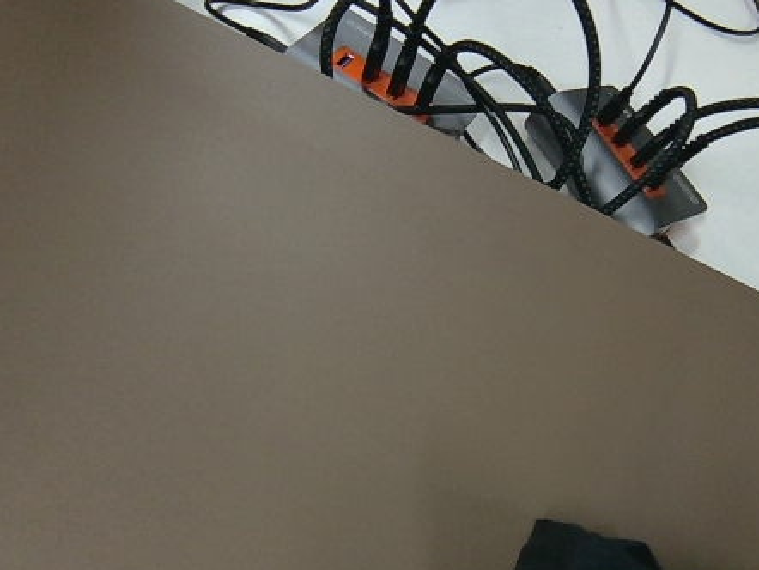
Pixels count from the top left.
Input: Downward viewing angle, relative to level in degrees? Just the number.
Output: 61
